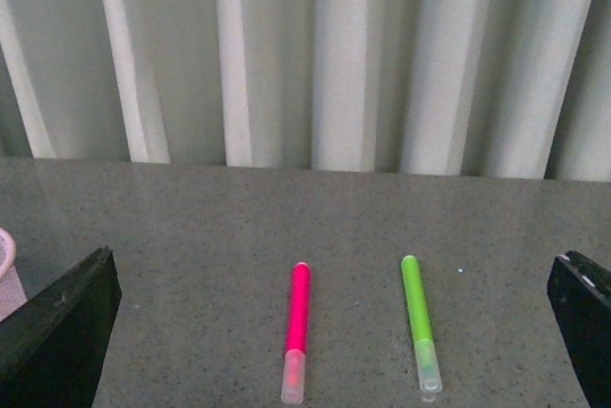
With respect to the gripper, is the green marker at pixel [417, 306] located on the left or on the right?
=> Right.
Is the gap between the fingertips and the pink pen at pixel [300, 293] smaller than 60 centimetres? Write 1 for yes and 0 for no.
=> 1
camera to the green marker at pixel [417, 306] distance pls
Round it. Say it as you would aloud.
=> Forty-three centimetres.
